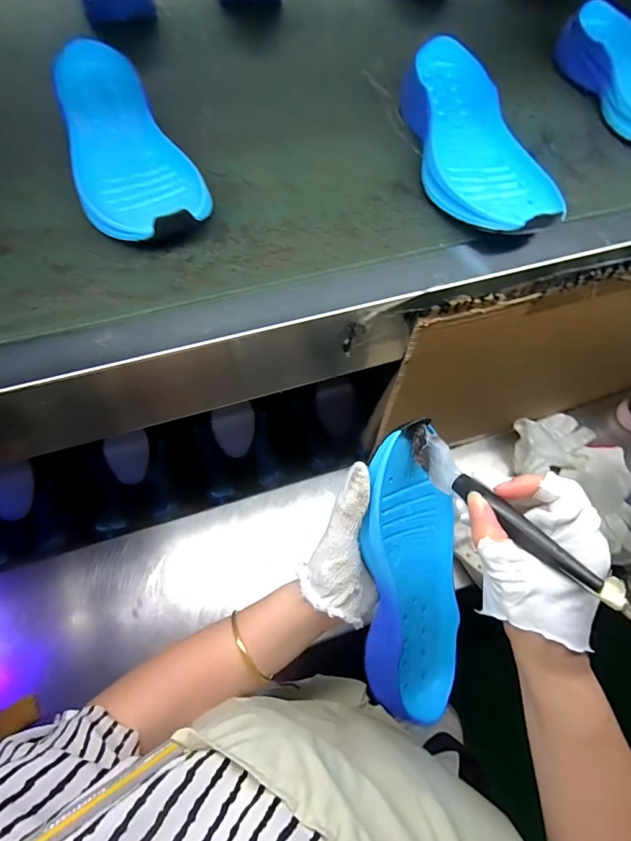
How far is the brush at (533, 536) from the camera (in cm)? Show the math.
Edge pixels: (411, 437), (630, 617)
True size across the view ≈ 19.2 cm
Size in pixels = √((630 − 411)² + (617 − 437)²) = 283 px
Focal length ≈ 400 px
Depth = focal length × true size ÷ size in pixels = 400 × 19.2 ÷ 283 = 27.1 cm
